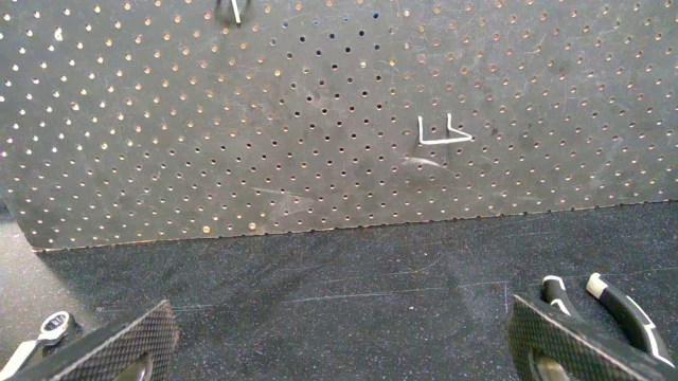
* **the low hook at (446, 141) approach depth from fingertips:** 25.8 cm
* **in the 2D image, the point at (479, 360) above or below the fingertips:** below
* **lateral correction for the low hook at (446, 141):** right 9.5 cm
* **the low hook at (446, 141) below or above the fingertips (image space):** above
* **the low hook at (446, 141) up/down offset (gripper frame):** down 3.2 cm
